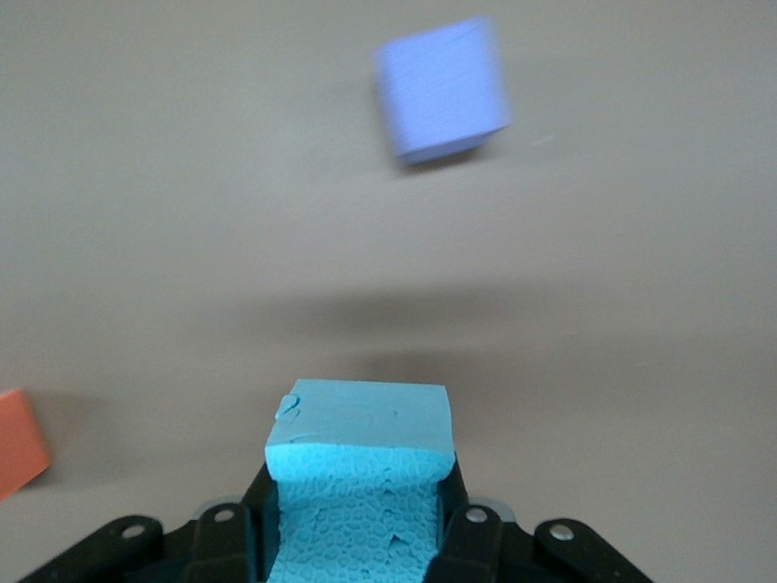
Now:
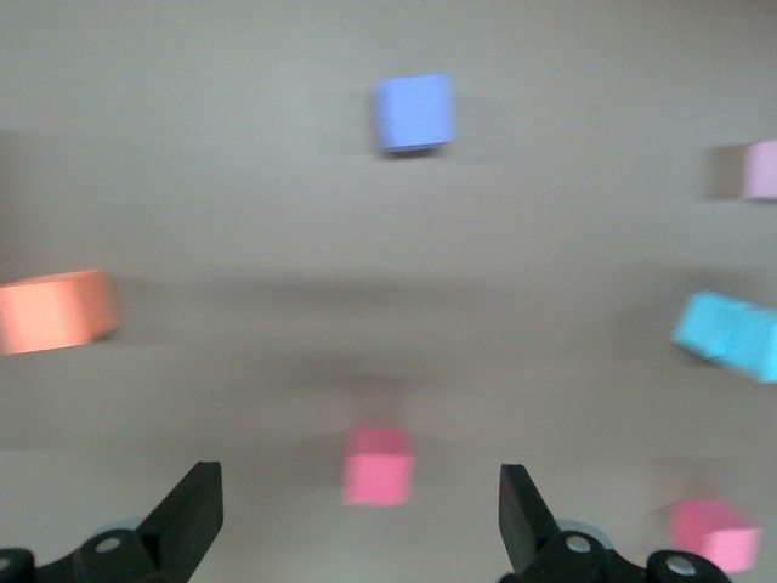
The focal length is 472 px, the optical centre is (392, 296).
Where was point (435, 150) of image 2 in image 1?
[480, 149]
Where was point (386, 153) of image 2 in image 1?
[407, 165]
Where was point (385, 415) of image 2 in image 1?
hidden
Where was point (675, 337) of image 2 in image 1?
out of view
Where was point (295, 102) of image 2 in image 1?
[259, 110]
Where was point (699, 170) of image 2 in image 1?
out of view
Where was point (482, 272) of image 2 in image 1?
[575, 325]
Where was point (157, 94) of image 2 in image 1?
[61, 129]
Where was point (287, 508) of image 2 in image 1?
out of view
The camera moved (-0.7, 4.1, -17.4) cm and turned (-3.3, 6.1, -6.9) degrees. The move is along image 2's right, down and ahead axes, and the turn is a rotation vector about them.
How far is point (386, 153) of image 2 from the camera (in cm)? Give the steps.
Match in image 1: (407, 165)
Lens distortion: small
Corrected for the turn = (407, 165) rotated by (3.3, -6.1, 6.9) degrees = (374, 135)
Disparity in y = 135 - 153 = -18 px
Pixels from centre = 135 - 296 = -161 px
Depth = (focal length * move down - pixels from centre * move ahead) / disparity = (472 * 4.1 - (-161) * (-17.4)) / (-18) = (1935.2 - 2801.4) / (-18) = -866.2 / (-18) = 48.1 cm
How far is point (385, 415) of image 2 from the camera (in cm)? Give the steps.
Match in image 1: hidden, so can't triangulate
Depth by eye: about 55.3 cm
